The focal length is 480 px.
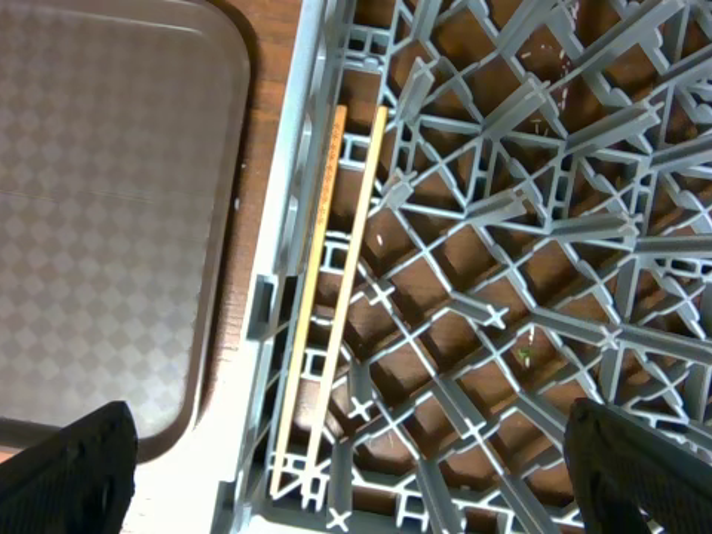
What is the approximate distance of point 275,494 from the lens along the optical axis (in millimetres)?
298

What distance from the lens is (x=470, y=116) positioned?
0.303 meters

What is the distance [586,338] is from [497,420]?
88 millimetres

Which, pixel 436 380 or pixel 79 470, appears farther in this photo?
pixel 436 380

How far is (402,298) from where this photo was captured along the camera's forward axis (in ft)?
1.031

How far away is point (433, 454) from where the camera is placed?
313mm

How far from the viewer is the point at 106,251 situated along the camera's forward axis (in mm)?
309

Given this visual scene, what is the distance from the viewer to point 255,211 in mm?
313

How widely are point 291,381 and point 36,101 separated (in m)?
0.248

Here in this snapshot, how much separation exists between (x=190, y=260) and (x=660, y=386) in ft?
0.999

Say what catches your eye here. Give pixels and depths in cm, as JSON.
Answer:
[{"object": "wooden chopsticks", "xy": [346, 282], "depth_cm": 29.1}, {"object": "grey rack", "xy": [567, 223], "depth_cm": 27.8}]

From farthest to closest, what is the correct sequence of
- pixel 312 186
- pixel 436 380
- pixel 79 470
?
pixel 436 380 → pixel 312 186 → pixel 79 470

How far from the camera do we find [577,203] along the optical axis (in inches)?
12.06

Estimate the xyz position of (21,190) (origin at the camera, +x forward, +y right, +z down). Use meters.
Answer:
(0.307, -0.220, -0.050)

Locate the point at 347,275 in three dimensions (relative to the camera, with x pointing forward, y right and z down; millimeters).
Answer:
(292, -5, 5)

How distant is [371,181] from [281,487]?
199 mm

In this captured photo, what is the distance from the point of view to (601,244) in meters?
0.302

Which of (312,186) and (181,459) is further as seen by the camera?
(181,459)
